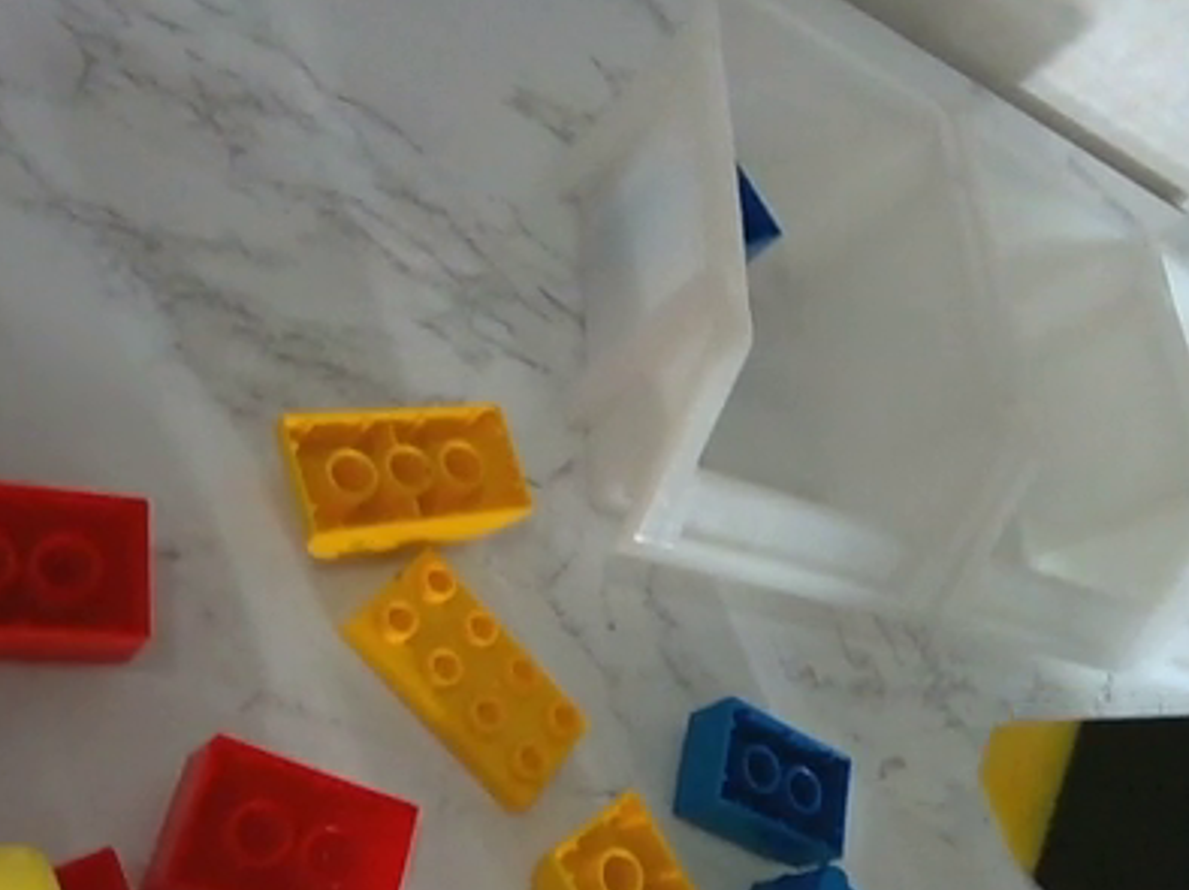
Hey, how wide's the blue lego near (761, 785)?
About 3.6 cm.
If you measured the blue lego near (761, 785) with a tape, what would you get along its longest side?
About 5.2 cm.
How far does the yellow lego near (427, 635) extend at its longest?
About 6.2 cm.
